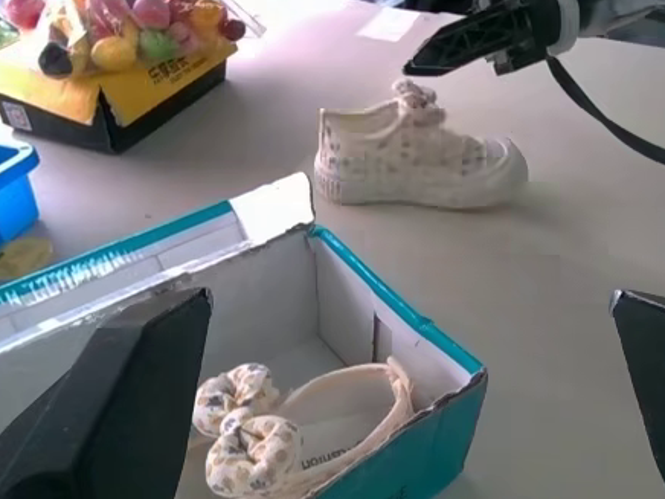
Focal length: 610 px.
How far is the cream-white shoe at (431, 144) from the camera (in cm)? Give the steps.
True size ≈ 15.3 cm
Opposite edges: (319, 139), (517, 148)
Size in the image = √((517 - 319)² + (148 - 139)²) = 198 px
Distance from the camera = focal length × true size / size in the image = 610 × 15.3 / 198 = 47.1 cm
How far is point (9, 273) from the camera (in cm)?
41.1
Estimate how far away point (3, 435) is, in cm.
6.3
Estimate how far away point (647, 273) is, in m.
0.415
